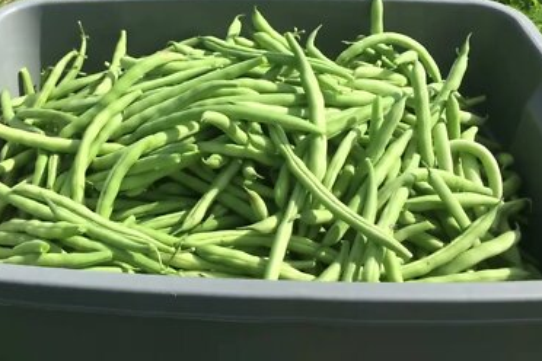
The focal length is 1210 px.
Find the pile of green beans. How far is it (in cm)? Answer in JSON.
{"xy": [252, 165], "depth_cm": 93.7}
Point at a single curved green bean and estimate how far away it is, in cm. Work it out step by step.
Location: (312, 111)
Opposite edges: (290, 34), (322, 179)
Apparent span = √((322 - 290)² + (179 - 34)²) = 148 px
Actual span ≈ 11.4 cm
Distance = focal length × actual span / apparent span = 1210 × 11.4 / 148 = 93.2 cm
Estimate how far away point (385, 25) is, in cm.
109.9
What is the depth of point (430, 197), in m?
0.914
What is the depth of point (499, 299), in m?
0.778
